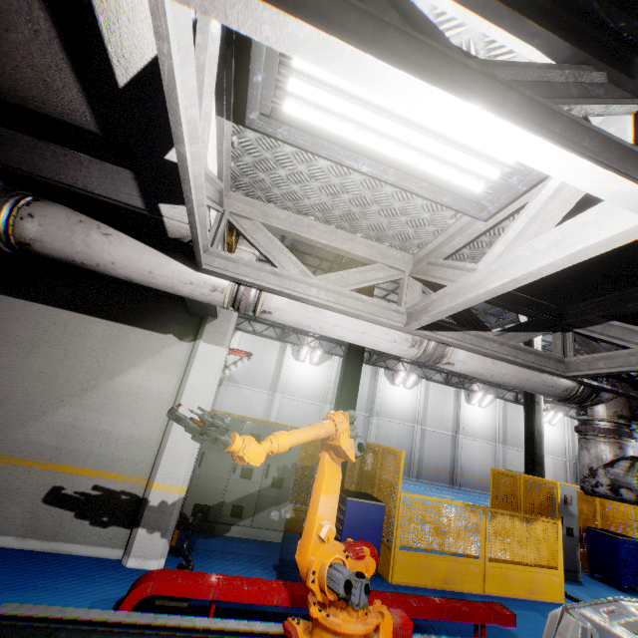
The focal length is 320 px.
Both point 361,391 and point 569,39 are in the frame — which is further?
point 361,391

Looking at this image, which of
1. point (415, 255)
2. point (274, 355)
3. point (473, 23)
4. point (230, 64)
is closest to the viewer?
point (473, 23)

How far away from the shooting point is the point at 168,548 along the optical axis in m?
4.77

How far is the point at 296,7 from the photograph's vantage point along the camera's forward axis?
38.2 inches

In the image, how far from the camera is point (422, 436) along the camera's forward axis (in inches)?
1032

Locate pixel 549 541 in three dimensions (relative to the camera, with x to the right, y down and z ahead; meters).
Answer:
(4.95, 4.78, 6.84)

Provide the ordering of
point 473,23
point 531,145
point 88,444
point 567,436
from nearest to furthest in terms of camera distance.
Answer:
point 531,145 → point 473,23 → point 88,444 → point 567,436

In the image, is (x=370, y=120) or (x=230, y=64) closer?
(x=370, y=120)

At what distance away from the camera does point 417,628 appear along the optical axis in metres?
4.47

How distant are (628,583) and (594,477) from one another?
813 centimetres

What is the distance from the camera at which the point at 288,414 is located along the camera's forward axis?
23.7 metres

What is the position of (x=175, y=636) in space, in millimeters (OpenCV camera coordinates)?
(-1312, 2912, 2926)

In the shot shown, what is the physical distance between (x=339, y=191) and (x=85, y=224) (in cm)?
212

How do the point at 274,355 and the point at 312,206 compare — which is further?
the point at 274,355

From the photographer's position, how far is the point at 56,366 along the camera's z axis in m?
5.02

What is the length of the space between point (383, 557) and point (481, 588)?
2011 millimetres

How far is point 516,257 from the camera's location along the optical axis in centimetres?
196

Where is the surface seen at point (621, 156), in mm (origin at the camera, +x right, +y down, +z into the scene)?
(1174, -633, 1238)

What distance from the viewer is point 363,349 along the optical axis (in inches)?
323

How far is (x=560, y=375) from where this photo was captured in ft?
11.5

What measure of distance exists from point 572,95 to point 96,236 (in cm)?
317

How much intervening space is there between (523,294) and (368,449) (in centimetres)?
568

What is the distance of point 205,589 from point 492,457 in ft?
100
